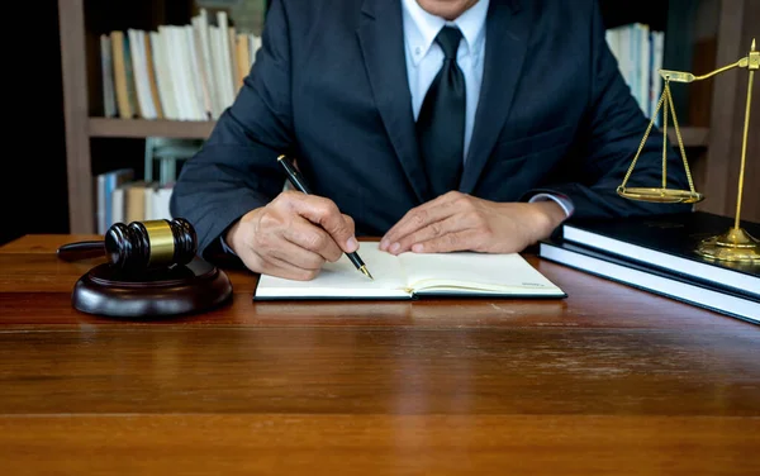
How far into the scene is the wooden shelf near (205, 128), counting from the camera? The wooden shelf near (205, 128) sits about 1775mm away.
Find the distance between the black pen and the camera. The depth is 1062mm.
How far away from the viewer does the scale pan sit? It's roughly 1021mm from the lens.
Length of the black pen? That's around 142mm.
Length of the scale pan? Around 78mm long.
